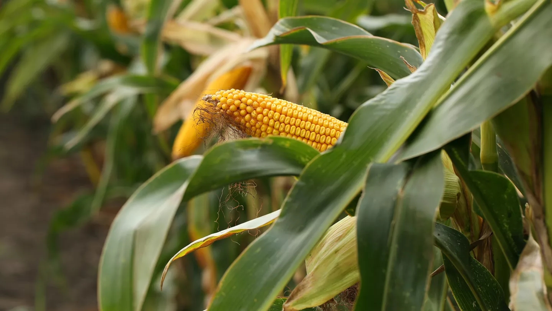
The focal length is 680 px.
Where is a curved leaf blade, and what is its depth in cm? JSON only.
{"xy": [344, 42], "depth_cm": 67.2}
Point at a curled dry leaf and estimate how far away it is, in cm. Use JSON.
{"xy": [222, 235], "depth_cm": 63.5}
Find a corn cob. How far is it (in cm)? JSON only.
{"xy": [277, 118], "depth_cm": 64.3}
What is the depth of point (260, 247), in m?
0.569
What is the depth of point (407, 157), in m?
0.562
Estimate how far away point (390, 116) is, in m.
0.575
